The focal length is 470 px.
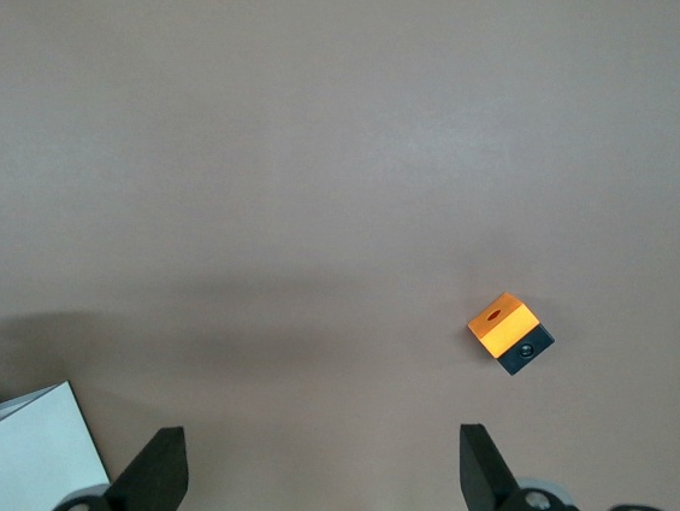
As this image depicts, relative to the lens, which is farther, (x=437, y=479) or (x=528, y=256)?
(x=437, y=479)

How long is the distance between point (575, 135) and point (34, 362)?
2.734 ft

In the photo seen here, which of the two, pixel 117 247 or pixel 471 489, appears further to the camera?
pixel 117 247

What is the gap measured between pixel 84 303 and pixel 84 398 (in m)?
0.14

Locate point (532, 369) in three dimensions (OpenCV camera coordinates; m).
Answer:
(0.276, 0.163, 0.655)

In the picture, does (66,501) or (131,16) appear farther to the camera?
(131,16)

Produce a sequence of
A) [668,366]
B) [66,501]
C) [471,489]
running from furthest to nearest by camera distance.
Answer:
[668,366]
[471,489]
[66,501]

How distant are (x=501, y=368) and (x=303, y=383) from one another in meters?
0.28

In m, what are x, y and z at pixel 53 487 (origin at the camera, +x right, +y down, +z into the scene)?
(-0.365, 0.296, 0.595)

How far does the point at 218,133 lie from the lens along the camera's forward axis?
637mm

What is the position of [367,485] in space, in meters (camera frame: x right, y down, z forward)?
(0.042, 0.346, 0.692)

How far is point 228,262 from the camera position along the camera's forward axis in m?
0.66

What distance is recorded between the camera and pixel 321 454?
0.69 metres

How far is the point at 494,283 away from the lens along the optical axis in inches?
25.29

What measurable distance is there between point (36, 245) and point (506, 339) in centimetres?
65.7

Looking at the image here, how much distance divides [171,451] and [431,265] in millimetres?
536

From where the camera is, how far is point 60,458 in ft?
2.04

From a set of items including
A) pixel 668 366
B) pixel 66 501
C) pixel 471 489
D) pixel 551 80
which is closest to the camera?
pixel 66 501

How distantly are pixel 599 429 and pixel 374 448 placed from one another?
0.33 m

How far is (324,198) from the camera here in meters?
0.64

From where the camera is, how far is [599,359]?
64.7cm

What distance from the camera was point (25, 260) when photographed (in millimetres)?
675

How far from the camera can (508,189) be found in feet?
2.05
